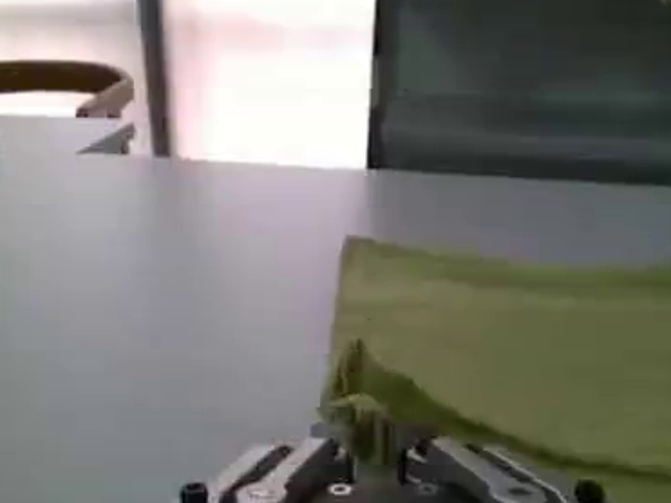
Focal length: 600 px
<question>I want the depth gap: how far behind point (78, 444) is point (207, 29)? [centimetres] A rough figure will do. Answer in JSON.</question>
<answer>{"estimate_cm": 153}</answer>
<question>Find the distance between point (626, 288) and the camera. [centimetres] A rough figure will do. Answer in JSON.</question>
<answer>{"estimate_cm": 44}</answer>
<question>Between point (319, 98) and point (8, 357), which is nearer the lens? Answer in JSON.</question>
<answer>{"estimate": "point (8, 357)"}</answer>
